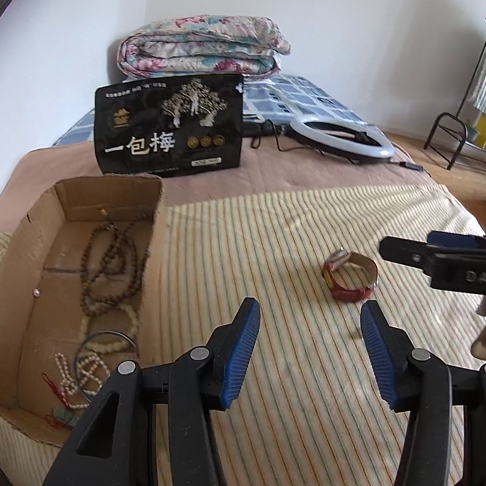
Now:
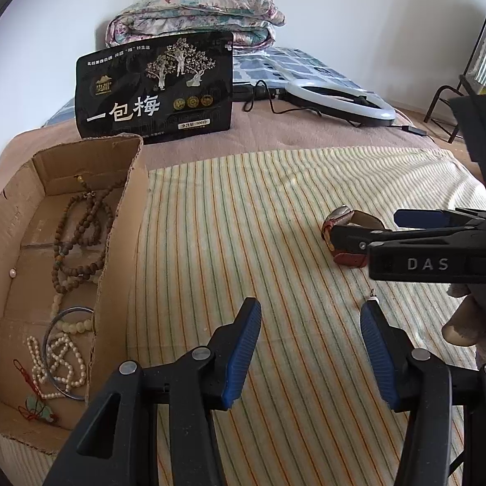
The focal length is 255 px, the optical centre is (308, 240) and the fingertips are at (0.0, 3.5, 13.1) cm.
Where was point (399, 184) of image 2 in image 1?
[393, 223]
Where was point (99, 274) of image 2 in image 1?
[132, 304]
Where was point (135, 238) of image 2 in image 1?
[158, 271]
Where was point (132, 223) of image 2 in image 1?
[156, 258]
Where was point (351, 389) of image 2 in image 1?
[344, 405]
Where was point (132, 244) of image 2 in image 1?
[156, 276]
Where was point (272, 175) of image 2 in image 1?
[279, 216]
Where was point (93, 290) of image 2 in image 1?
[122, 317]
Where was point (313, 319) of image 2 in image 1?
[313, 345]
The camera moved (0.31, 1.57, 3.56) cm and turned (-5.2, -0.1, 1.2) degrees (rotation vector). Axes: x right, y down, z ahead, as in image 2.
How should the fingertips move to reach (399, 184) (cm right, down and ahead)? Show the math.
Same point in image 1: (393, 223)
Lens distortion: too large to triangulate
Depth by eye ≈ 32.3 cm
Right of the camera ≈ 12.3 cm
Down from the camera ≈ -7.5 cm
Offset = (right, down, depth) - fingertips = (12.3, -7.5, 32.3) - (0.0, 3.5, 13.1) = (12.3, -11.0, 19.2) cm
Between the fingers? no
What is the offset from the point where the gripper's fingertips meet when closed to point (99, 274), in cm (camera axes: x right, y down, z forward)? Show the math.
Same point in image 1: (132, 304)
Lens distortion: too large to triangulate
Depth by eye ≈ 15.0 cm
Right of the camera ≈ -16.5 cm
Down from the camera ≈ 2.7 cm
Offset = (right, down, depth) - fingertips = (-16.5, 2.7, 15.0) - (0.0, 3.5, 13.1) = (-16.5, -0.8, 1.9) cm
Between the fingers? no
